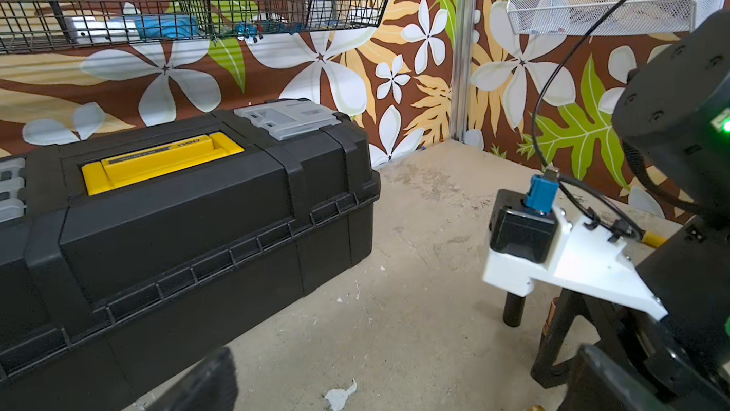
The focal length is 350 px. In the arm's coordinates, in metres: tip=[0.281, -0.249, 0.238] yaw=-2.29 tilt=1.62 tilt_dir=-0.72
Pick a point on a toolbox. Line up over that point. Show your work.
Toolbox: pixel (108, 253)
Where the gripper would land: below the picture
Error right in the picture ≈ -0.226 m
Error up in the picture ≈ 0.147 m
Picture right, in the arm's axes = (cos(yaw), sin(yaw)) = (cos(-2.29), sin(-2.29)) = (-0.659, -0.752)
Picture up, in the arm's axes = (-sin(yaw), cos(yaw)) = (0.752, -0.659)
Move = error right × picture right + error up × picture up = -0.226 × (-0.659, -0.752) + 0.147 × (0.752, -0.659) = (0.259, 0.073) m
New position = tip + move = (0.281, -0.249) + (0.259, 0.073) = (0.540, -0.176) m
Length of the move = √(0.259² + 0.073²) = 0.269 m
Already lined up (within 0.02 m)? 0.269 ≥ 0.02, so no
